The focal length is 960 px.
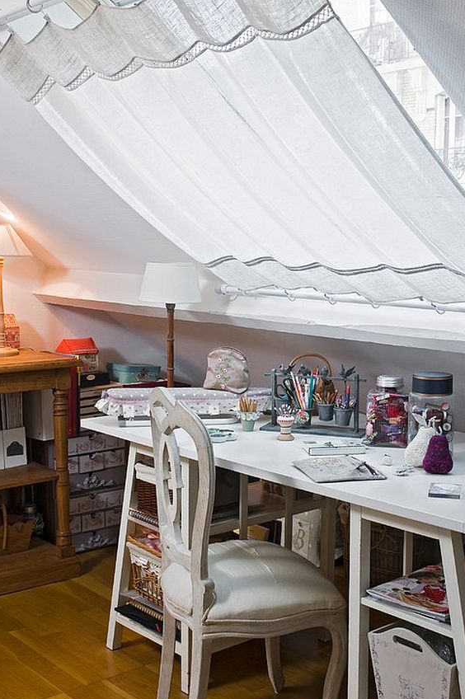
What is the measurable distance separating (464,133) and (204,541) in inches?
46.7

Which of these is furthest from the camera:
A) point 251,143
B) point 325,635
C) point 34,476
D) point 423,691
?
point 34,476

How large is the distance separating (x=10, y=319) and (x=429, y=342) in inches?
79.3

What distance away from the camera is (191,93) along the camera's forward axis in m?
2.64

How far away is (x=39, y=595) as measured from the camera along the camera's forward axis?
3.57 meters

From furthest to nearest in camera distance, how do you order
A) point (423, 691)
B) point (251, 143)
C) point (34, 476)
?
point (34, 476), point (251, 143), point (423, 691)

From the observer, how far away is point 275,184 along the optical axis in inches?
106

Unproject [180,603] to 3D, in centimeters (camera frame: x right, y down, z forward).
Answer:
(-13, 62, 238)

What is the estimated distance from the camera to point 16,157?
343 cm

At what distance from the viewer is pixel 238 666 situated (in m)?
2.94

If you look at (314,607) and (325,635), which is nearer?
(314,607)

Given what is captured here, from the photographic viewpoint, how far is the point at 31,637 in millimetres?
3183

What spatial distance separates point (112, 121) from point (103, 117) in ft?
0.10

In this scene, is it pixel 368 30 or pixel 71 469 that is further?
pixel 71 469

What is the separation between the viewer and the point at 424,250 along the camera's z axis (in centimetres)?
253

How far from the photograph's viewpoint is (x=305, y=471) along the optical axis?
94.2 inches

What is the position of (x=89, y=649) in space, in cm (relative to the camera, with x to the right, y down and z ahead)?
(-45, 95, 309)

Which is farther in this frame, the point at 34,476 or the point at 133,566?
the point at 34,476

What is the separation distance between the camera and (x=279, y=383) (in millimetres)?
3046

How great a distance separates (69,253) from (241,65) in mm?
1755

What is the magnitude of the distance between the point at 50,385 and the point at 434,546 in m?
1.55

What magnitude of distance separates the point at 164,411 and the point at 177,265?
3.02 ft

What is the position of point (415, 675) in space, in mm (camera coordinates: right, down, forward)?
(413, 734, 2160)
